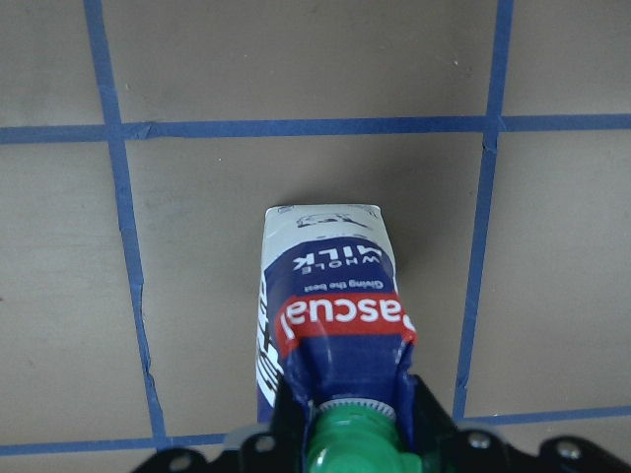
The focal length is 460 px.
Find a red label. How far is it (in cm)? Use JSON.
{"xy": [356, 312], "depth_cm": 15.3}
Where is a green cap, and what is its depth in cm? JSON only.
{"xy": [356, 439], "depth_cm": 12.9}
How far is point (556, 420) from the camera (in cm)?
38.5
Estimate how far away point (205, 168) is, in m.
0.29
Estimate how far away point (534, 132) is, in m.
0.30
